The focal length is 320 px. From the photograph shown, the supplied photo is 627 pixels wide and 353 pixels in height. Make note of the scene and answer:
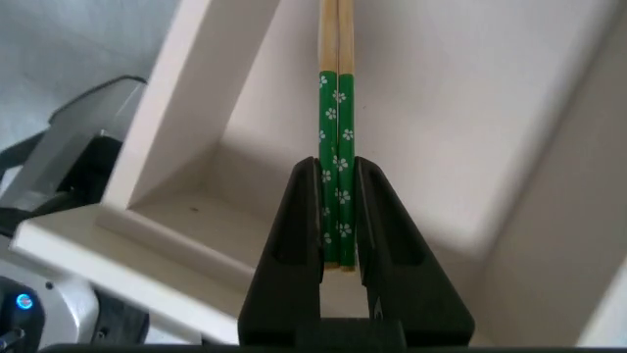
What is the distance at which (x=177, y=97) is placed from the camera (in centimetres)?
23.2

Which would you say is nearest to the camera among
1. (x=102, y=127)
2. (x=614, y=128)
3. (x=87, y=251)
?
(x=87, y=251)

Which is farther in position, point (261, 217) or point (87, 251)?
point (261, 217)

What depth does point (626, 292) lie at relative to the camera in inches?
8.49

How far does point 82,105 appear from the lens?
516mm

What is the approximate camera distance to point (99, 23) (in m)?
0.730

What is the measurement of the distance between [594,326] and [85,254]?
334mm

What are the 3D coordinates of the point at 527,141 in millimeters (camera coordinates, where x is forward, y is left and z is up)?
(346, -235, 37)

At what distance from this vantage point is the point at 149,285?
0.624ft

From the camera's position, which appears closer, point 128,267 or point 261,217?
point 128,267

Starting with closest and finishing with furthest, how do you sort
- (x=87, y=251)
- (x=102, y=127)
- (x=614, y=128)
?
(x=87, y=251) → (x=614, y=128) → (x=102, y=127)

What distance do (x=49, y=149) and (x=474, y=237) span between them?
0.643 meters

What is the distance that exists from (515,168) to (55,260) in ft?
1.341

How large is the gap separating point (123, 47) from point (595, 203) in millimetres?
870

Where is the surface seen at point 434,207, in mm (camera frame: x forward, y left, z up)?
(353, -136, -35)

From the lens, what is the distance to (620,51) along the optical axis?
0.980 ft

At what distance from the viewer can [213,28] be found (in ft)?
0.779

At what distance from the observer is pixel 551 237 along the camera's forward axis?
0.288 meters

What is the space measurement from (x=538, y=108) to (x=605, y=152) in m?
0.089

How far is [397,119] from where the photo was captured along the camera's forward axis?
0.349 m

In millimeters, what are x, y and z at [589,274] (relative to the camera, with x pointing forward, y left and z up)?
(240, -210, -74)

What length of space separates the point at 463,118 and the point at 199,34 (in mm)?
275

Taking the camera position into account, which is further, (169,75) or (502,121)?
(502,121)
